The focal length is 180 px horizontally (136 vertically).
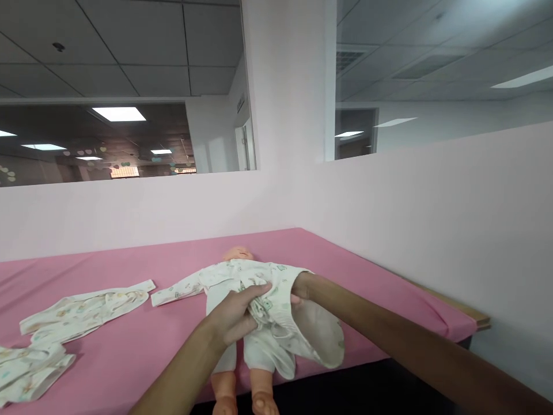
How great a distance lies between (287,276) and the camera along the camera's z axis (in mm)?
319

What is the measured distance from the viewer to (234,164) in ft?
7.240

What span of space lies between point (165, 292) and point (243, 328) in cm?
35.4

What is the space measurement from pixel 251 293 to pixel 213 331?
89 mm

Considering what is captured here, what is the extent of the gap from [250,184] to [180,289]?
2.425 ft

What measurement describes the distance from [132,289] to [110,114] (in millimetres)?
2954

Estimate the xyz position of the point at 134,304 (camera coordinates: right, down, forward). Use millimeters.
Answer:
(-409, 379, 451)

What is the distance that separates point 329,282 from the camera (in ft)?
1.113

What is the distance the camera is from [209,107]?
1910 millimetres

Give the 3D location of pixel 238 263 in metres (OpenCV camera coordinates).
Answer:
(-0.116, 0.225, 0.547)

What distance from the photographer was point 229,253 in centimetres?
61.5

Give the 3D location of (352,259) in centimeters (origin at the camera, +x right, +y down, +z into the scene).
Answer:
(25.6, 24.8, 75.3)

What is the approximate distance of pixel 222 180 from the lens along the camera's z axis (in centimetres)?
99.6

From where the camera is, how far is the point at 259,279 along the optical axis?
0.996 ft

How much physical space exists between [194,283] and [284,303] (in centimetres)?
37.5

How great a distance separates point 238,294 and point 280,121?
98.3 cm

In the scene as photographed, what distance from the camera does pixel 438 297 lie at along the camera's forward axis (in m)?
0.622

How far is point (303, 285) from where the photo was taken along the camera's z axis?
333 mm
